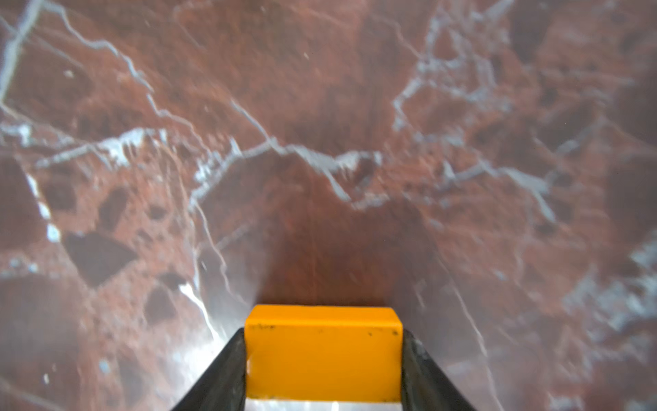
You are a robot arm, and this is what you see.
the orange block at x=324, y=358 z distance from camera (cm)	8.6
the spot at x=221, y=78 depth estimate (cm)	9.5
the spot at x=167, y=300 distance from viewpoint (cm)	10.1
